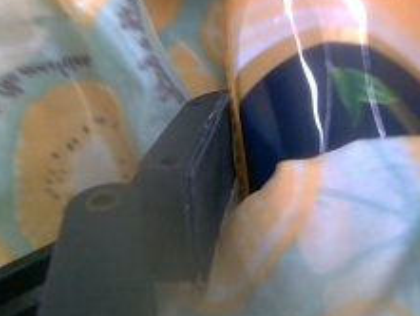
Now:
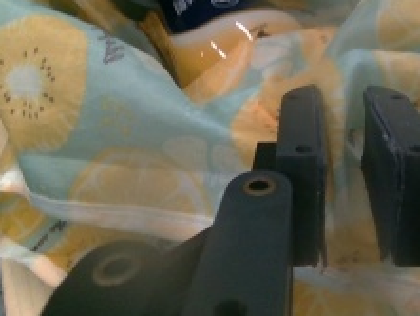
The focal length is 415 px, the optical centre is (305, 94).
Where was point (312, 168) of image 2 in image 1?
on the gripper
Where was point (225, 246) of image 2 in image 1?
on the gripper
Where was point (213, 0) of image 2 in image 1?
moved
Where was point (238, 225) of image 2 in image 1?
on the gripper
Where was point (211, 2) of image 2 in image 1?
moved
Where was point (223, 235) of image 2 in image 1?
on the gripper
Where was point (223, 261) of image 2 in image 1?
on the gripper
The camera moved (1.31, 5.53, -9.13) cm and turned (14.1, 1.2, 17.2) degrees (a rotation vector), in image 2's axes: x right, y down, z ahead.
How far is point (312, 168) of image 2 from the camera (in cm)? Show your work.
In image 1: it moves with the camera, so can't triangulate
Depth by eye ≈ 7.4 cm
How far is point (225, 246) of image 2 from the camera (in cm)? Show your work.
In image 1: it moves with the camera, so can't triangulate
Depth by eye ≈ 5.6 cm
